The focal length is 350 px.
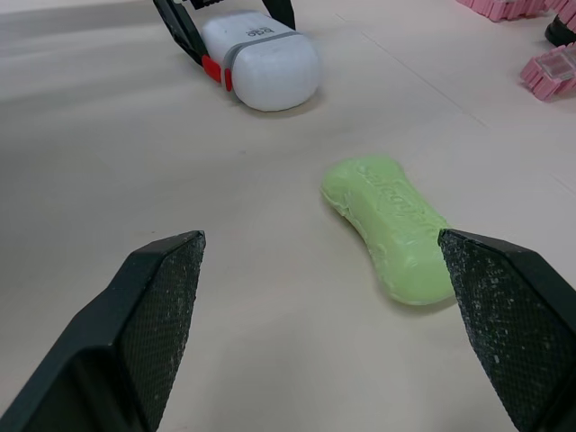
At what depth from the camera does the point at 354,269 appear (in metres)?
0.17

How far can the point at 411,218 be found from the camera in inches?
6.20

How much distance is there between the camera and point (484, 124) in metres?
0.26

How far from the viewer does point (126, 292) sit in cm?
6.4

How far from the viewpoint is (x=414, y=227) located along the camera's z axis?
0.15m

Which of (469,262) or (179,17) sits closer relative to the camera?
(469,262)

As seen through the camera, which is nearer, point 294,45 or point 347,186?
point 347,186

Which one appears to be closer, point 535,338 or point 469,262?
point 535,338

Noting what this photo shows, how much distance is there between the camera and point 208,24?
10.58 inches

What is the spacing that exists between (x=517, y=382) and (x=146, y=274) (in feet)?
0.25

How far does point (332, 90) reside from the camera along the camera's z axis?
277 mm

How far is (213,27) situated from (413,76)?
0.17 meters

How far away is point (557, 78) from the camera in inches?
10.62

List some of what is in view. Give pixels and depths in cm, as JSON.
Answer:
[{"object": "soap", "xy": [389, 226], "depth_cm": 15.6}]

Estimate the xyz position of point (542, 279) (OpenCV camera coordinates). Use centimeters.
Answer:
(4.8, 1.2, 6.6)

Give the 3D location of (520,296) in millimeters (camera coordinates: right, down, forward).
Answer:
(44, 15, 67)

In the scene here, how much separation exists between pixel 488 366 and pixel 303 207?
12.9 centimetres

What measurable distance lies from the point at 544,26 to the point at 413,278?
1.303 feet
